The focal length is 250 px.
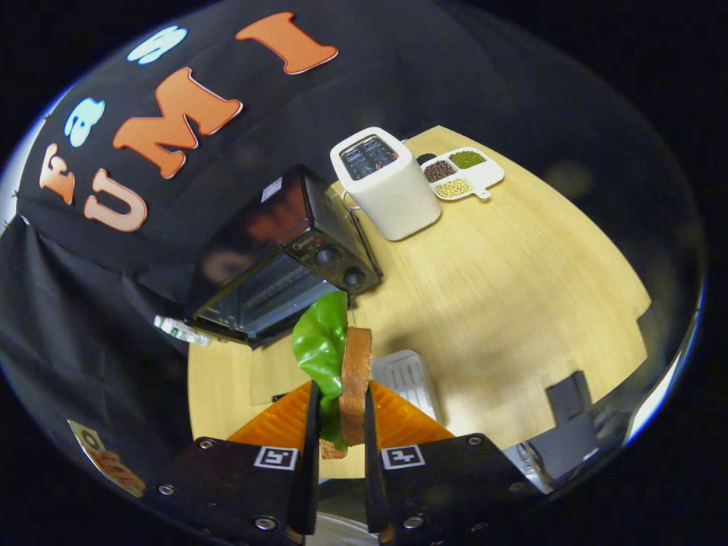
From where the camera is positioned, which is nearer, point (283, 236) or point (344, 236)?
point (283, 236)

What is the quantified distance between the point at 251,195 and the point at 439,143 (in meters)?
0.572

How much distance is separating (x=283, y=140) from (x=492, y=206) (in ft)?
1.813

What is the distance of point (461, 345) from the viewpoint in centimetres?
30.2

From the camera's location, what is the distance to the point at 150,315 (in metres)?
0.800

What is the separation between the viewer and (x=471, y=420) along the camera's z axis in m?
0.235

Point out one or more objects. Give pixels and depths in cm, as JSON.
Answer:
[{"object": "wooden table", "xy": [528, 304], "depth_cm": 28.0}, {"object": "black toaster oven", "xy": [281, 254], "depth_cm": 29.6}, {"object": "white slot toaster", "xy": [385, 182], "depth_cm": 31.9}, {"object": "small white ridged tray", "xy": [406, 379], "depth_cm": 26.5}, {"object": "sandwich", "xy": [345, 379], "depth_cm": 12.0}]

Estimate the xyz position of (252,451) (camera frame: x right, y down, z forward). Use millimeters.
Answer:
(-36, 69, 56)

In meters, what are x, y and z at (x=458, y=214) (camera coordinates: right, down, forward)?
(0.168, -0.117, 0.407)

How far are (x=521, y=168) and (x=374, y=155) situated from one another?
0.980ft

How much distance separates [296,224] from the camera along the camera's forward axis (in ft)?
0.959

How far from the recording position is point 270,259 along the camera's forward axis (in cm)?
30.2

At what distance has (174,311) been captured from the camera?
91.5 cm

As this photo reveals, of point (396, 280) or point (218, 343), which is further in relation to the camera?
point (218, 343)

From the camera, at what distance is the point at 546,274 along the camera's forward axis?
0.924 ft

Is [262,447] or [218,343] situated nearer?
[262,447]

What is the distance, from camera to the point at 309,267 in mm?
320

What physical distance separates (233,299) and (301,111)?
56.9 cm
